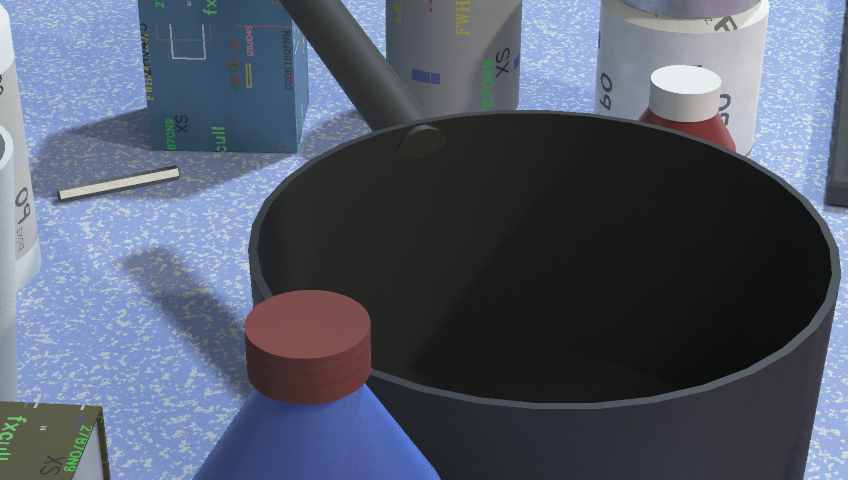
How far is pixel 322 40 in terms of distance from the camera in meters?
0.683

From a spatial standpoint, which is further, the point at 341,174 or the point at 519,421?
the point at 341,174

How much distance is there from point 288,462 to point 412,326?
0.289 meters

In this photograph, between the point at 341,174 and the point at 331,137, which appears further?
the point at 331,137

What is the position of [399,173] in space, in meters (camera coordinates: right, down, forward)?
(-0.010, -0.026, 0.637)

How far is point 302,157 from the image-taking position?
857 mm

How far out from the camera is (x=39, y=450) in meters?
0.583

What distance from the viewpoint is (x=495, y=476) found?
1.594 feet

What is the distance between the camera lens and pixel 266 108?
84.8 centimetres

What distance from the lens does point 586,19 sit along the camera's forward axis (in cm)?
102.2

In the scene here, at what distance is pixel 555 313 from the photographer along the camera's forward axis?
2.240ft

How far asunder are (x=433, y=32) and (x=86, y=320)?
9.67 inches

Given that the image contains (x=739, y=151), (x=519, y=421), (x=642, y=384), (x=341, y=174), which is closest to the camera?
(x=519, y=421)

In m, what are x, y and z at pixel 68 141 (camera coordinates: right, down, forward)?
(-0.190, -0.053, 0.873)

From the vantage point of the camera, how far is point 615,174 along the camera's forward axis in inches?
25.41

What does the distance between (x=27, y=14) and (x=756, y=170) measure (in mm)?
577

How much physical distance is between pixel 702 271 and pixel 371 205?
133 mm

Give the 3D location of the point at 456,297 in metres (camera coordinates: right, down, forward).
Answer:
(0.013, 0.024, 0.676)

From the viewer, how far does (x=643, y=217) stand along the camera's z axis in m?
0.648

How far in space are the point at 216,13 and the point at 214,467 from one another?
0.456 m

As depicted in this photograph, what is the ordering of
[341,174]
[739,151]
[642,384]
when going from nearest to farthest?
[341,174] < [642,384] < [739,151]

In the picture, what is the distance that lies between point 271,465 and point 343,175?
0.244m

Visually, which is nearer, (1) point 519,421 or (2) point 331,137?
(1) point 519,421
